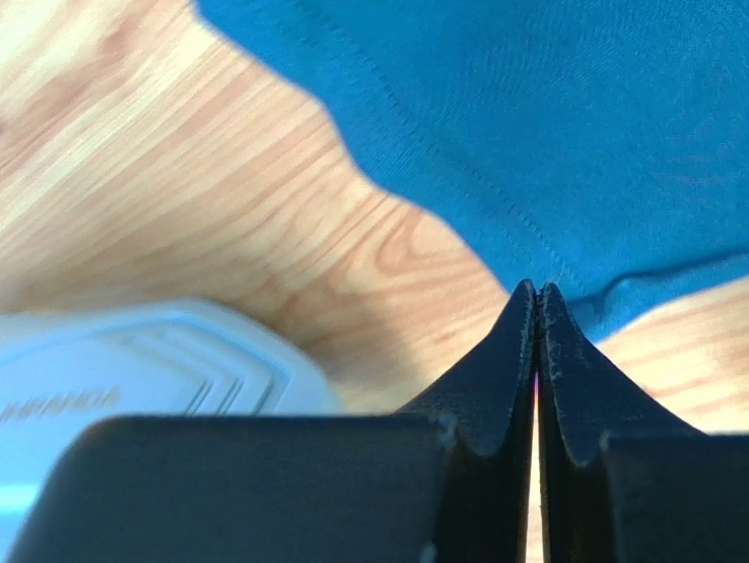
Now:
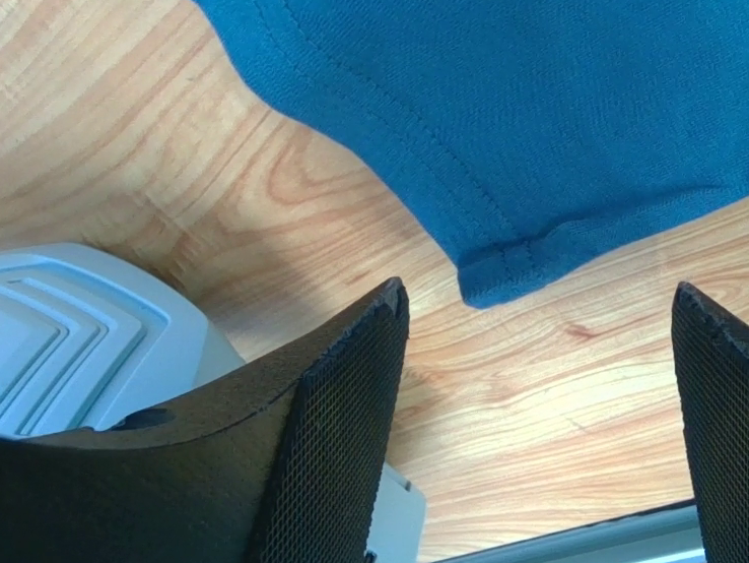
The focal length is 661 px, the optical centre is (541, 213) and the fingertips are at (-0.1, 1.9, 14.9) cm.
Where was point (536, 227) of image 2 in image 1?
[600, 284]
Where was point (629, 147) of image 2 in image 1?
[685, 216]
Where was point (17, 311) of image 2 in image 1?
[169, 361]
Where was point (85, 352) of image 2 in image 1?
[229, 399]
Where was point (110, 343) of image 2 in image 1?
[248, 393]
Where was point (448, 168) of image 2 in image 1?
[525, 233]
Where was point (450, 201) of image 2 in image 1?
[525, 261]
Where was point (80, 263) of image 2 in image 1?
[210, 319]
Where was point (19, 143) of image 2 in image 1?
[162, 214]
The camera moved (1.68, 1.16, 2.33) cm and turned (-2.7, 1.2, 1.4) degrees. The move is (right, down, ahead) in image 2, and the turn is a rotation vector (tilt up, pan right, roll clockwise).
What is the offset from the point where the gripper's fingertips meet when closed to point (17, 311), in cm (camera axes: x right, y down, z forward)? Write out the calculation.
In image 1: (169, 361)
Lens distortion: small
With the camera's turn undone = (169, 361) rotated by (2.7, -1.2, -1.4) degrees = (158, 339)
Disparity in x = 158 − 17 = 141 px
Pixels from centre = 158 − 541 = -383 px
Depth = (focal length × move right − pixels from centre × move ahead) ÷ disparity = (661 × 1.68 − (-383) × 2.33) ÷ 141 = (1110.48 − (-892.39)) ÷ 141 = 2002.87 ÷ 141 = 14.2 cm
Right of the camera = (x − centre x) × depth ÷ focal length = (17 − 541) × 14.2 ÷ 661 = -11.3 cm
Down from the camera = (y − centre y) × depth ÷ focal length = (311 − 213) × 14.2 ÷ 661 = 2.1 cm
Offset = (right, down, depth) − fingertips = (-11.3, 2.1, 14.2) − (-0.1, 1.9, 14.9) = (-11.2, 0.2, -0.7) cm
Would closing now pinch that exact spot? no
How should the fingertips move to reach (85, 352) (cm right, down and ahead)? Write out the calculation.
In image 1: (229, 399)
Lens distortion: small
With the camera's turn undone = (229, 399) rotated by (2.7, -1.2, -1.4) degrees = (220, 375)
Disparity in x = 220 − 85 = 135 px
Pixels from centre = 220 − 541 = -321 px
Depth = (focal length × move right − pixels from centre × move ahead) ÷ disparity = (661 × 1.68 − (-321) × 2.33) ÷ 135 = (1110.48 − (-747.93)) ÷ 135 = 1858.41 ÷ 135 = 13.8 cm
Right of the camera = (x − centre x) × depth ÷ focal length = (85 − 541) × 13.8 ÷ 661 = -9.5 cm
Down from the camera = (y − centre y) × depth ÷ focal length = (352 − 213) × 13.8 ÷ 661 = 2.9 cm
Offset = (right, down, depth) − fingertips = (-9.5, 2.9, 13.8) − (-0.1, 1.9, 14.9) = (-9.4, 1.0, -1.1) cm
Would closing now pinch that exact spot? no
